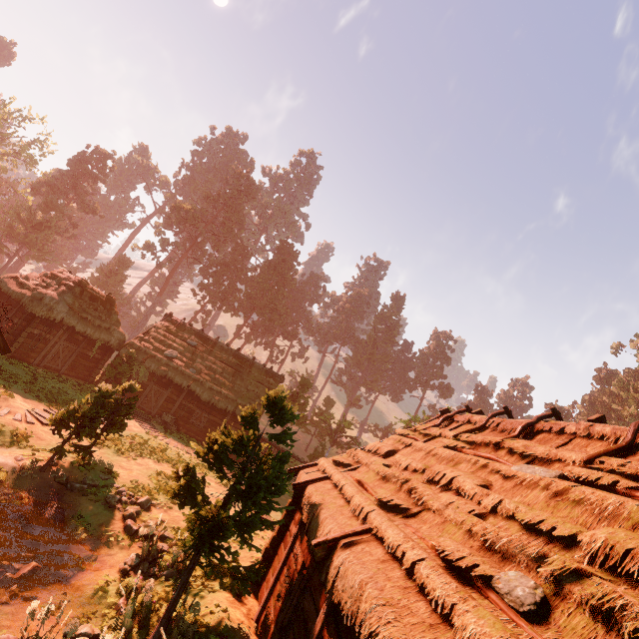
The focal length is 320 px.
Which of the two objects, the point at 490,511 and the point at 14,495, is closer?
the point at 490,511

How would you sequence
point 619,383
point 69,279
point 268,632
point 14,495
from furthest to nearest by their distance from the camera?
point 619,383 > point 69,279 > point 14,495 > point 268,632

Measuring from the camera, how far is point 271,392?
891 centimetres

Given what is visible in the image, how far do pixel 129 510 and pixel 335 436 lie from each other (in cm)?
3211

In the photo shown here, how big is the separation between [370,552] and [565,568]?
2697mm

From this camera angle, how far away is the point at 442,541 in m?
4.39

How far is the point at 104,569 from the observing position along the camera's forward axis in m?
9.38

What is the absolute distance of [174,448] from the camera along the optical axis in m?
19.9

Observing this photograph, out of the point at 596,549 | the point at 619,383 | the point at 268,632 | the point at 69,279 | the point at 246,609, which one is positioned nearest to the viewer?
the point at 596,549

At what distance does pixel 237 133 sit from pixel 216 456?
8656 cm

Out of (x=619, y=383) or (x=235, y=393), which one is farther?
(x=619, y=383)

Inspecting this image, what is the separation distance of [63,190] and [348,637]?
61.1 metres

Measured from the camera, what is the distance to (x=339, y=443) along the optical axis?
134 feet

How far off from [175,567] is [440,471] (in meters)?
8.59

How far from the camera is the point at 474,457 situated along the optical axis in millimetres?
7168

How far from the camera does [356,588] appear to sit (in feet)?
14.4

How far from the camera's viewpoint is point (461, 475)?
254 inches

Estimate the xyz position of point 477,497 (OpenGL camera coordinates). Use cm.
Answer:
(274, -309, -554)

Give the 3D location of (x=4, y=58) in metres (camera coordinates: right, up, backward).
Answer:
(-74.87, 62.06, -75.94)

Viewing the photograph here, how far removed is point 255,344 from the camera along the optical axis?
61.3m

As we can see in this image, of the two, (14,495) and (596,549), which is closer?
(596,549)

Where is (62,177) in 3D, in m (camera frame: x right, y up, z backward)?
(-38.60, 21.36, -47.97)

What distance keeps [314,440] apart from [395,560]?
52787 mm
